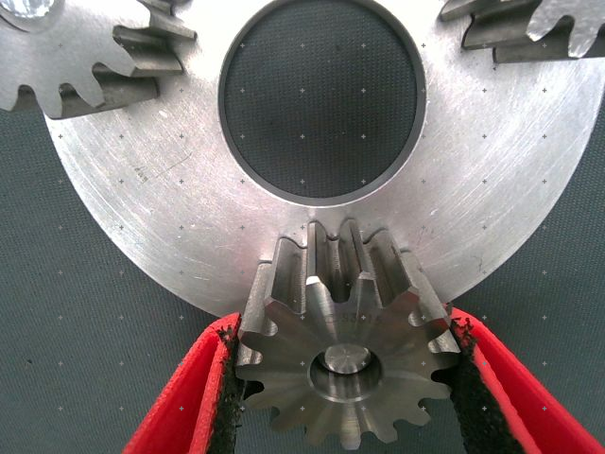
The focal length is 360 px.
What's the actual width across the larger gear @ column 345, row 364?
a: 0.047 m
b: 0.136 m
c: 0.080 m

a

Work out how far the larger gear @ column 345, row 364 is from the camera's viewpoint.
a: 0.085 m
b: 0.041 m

a

